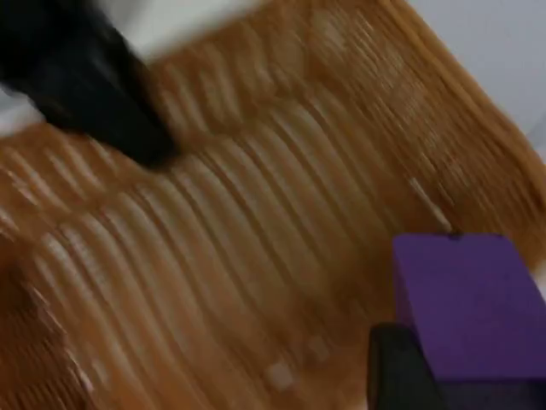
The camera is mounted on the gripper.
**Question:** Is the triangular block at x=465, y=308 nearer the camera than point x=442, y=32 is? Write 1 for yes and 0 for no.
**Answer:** 1

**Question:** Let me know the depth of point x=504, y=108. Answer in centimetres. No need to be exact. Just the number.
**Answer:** 55

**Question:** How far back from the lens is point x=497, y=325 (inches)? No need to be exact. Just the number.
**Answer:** 5

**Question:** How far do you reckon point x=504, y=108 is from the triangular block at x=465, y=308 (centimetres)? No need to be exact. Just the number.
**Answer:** 49

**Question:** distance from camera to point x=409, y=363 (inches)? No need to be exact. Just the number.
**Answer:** 4

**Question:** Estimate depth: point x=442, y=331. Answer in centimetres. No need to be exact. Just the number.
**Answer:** 13

